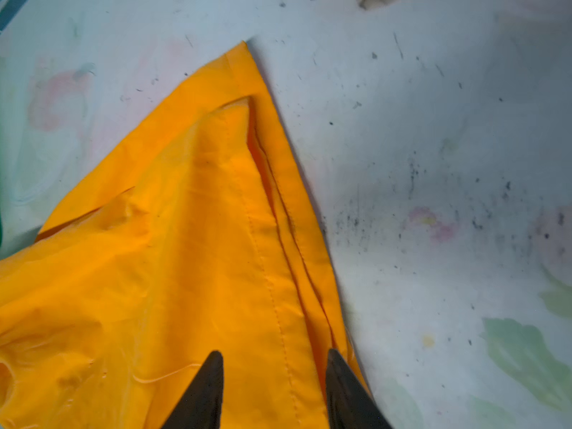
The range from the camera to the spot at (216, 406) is 65 millimetres.
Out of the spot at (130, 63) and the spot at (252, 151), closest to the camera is the spot at (252, 151).
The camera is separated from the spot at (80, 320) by 242 millimetres.
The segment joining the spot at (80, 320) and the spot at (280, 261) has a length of 239 millimetres.
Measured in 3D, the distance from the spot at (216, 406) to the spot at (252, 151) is 152 millimetres.
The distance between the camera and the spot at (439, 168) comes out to 158 millimetres.
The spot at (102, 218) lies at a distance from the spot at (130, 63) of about 171 millimetres.
